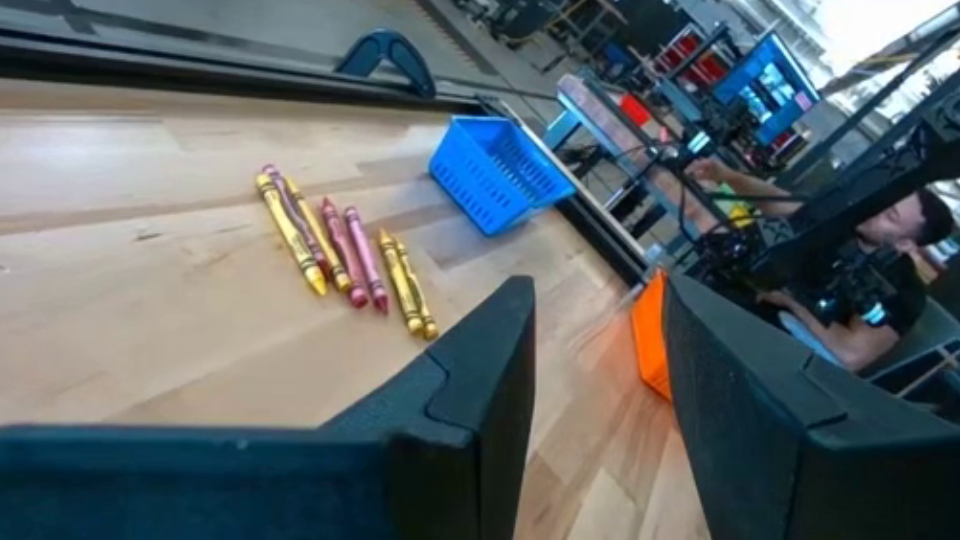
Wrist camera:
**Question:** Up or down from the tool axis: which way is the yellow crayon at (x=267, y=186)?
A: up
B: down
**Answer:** B

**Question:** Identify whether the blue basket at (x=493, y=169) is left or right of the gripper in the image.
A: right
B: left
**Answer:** B

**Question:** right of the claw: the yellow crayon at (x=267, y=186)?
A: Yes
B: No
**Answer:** B

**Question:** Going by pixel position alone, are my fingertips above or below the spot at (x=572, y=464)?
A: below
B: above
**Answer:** B

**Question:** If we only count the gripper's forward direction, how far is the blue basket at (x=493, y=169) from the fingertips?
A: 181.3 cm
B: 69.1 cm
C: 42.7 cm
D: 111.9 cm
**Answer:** C

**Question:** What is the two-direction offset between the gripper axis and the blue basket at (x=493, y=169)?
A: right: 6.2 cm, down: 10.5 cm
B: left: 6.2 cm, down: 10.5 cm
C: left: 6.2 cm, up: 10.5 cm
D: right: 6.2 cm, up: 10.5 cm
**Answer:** B

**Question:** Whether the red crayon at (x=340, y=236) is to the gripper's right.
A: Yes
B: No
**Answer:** B

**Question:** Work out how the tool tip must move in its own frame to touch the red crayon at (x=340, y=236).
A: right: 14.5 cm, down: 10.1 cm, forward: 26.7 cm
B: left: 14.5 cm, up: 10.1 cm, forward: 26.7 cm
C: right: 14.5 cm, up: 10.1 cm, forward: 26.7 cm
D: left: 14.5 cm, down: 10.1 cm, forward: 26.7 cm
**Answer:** D

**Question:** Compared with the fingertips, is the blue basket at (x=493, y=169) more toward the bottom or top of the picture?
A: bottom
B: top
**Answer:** B

